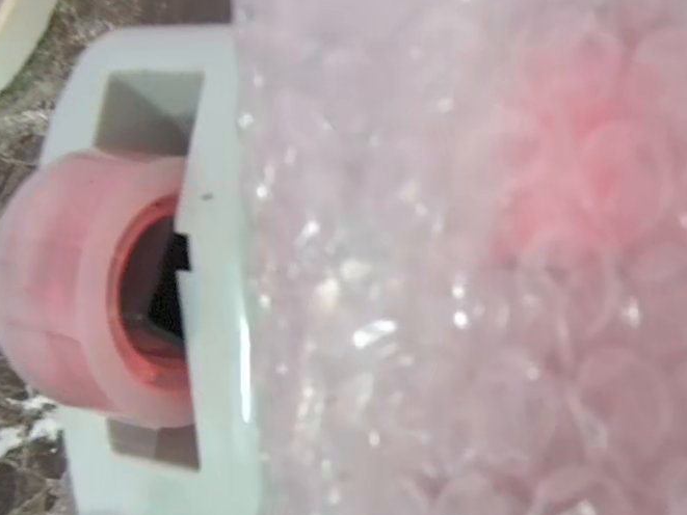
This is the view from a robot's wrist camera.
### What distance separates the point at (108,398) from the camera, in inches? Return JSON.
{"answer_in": 5.3}

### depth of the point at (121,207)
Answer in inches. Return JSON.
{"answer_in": 5.3}

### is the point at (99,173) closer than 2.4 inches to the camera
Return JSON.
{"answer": false}

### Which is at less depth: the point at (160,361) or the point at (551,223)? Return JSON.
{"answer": "point at (551,223)"}

